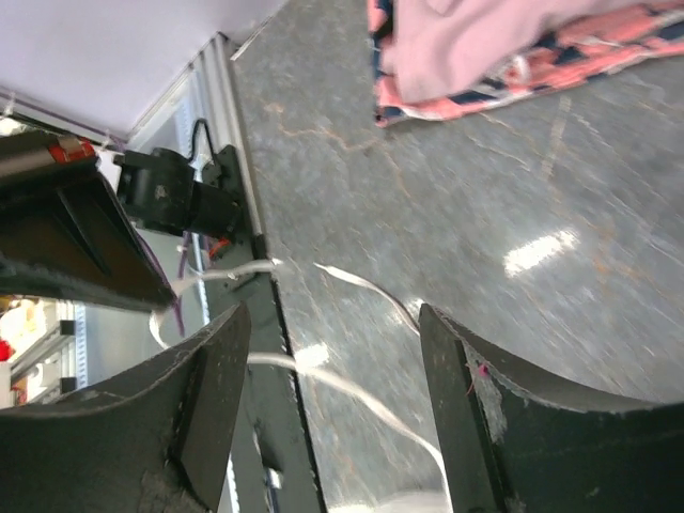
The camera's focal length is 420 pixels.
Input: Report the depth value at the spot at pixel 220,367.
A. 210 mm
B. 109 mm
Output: B. 109 mm
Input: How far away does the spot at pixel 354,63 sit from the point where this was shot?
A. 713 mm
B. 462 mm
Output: B. 462 mm
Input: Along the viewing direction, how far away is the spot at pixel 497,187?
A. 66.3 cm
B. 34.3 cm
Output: B. 34.3 cm
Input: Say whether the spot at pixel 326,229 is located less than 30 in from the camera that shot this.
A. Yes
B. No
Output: A. Yes
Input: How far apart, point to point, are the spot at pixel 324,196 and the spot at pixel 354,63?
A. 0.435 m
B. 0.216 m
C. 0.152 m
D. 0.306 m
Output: C. 0.152 m
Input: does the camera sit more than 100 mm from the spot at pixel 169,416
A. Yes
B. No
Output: B. No
